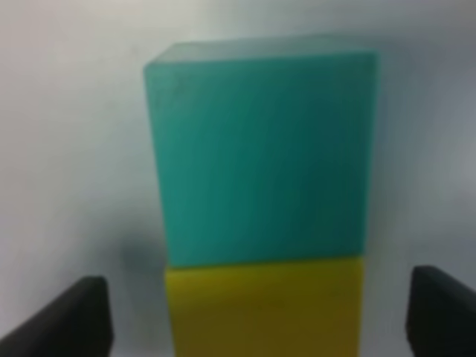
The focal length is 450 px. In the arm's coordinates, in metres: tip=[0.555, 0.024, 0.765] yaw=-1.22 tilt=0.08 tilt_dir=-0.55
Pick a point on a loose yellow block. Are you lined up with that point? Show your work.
Loose yellow block: at (264, 308)
Where the gripper would land: (253, 296)
Error right in the image ≈ 0.000 m
Error up in the image ≈ 0.009 m (measured in the arm's xy plane; from this camera angle, the point appears below the landing spot)
Image right, in the arm's axes = (cos(yaw), sin(yaw)) = (cos(-1.22), sin(-1.22)) = (0.344, -0.939)
Image up, in the arm's axes = (-sin(yaw), cos(yaw)) = (0.939, 0.344)
Move = error right · image right + error up · image up = 0.000 · (0.344, -0.939) + 0.009 · (0.939, 0.344) = (0.008, 0.003) m
New position = tip + move = (0.555, 0.024) + (0.008, 0.003) = (0.563, 0.027) m
Length of the move = √(0.008² + 0.003²) = 0.009 m
Lined up (within 0.02 m)? 0.009 < 0.02, so yes
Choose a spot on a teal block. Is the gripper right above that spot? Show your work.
Teal block: at (260, 149)
Where the gripper would land: (253, 296)
Error right in the image ≈ -0.001 m
Error up in the image ≈ 0.046 m
Image right, in the arm's axes = (cos(yaw), sin(yaw)) = (cos(-1.22), sin(-1.22)) = (0.344, -0.939)
Image up, in the arm's axes = (-sin(yaw), cos(yaw)) = (0.939, 0.344)
Move = error right · image right + error up · image up = -0.001 · (0.344, -0.939) + 0.046 · (0.939, 0.344) = (0.043, 0.017) m
New position = tip + move = (0.555, 0.024) + (0.043, 0.017) = (0.598, 0.041) m
Length of the move = √(0.043² + 0.017²) = 0.046 m
Lined up (within 0.02 m)? 0.046 ≥ 0.02, so no
